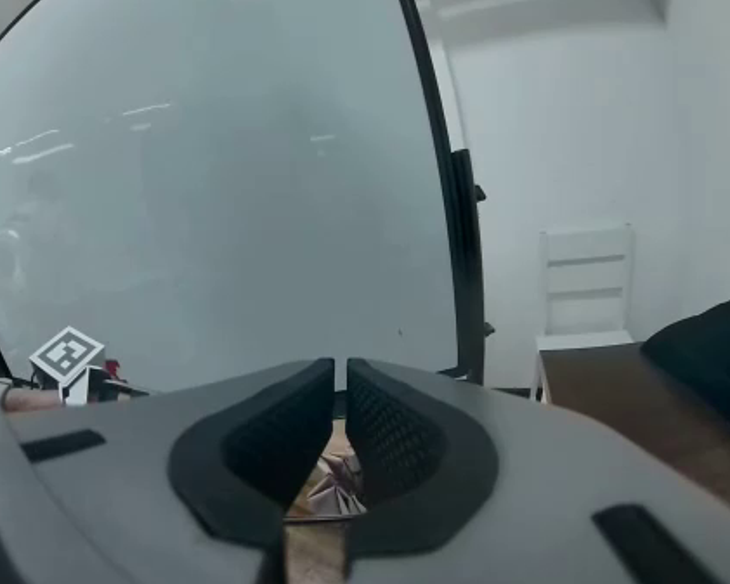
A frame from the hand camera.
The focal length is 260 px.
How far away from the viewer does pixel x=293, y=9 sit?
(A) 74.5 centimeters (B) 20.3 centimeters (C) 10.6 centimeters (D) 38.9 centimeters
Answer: B
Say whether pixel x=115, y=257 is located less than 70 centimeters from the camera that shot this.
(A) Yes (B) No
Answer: A
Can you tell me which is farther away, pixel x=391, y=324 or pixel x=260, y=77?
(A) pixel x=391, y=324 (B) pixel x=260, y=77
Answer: A
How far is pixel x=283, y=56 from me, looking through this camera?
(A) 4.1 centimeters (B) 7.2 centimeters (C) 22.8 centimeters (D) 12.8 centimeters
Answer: C
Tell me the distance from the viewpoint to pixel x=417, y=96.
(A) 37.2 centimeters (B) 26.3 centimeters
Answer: B
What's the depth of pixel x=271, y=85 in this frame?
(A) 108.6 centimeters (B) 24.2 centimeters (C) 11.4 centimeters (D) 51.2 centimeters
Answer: B
